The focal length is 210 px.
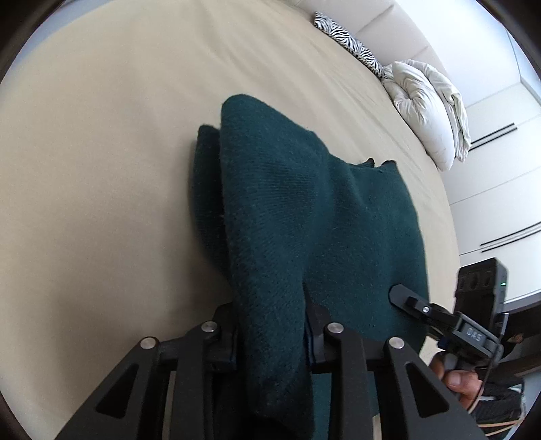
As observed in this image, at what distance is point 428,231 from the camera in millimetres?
394

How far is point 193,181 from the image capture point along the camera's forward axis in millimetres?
110

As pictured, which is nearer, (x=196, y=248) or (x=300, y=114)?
(x=196, y=248)

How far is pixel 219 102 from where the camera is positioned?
0.135 metres

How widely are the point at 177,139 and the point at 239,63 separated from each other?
0.136m

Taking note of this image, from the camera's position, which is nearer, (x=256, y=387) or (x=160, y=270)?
(x=256, y=387)

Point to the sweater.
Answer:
(304, 210)

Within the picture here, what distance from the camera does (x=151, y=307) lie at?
0.269 ft

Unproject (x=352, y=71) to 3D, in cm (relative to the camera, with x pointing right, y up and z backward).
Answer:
(25.4, 50.7, -46.5)

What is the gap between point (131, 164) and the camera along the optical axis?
0.295ft

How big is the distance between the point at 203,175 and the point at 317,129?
150 mm

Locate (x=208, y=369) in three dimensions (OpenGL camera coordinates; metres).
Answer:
(-0.020, -0.043, -0.054)

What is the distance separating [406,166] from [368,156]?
0.251m

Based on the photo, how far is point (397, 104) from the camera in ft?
2.316

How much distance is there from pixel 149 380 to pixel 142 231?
7.0 cm

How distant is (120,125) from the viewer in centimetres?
8.9

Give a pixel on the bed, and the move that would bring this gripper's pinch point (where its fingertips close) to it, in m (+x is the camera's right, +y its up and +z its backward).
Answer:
(101, 169), offset (-0.090, 0.069, 0.051)

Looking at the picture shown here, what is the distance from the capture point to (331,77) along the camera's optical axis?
310 mm

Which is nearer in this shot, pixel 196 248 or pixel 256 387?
pixel 256 387
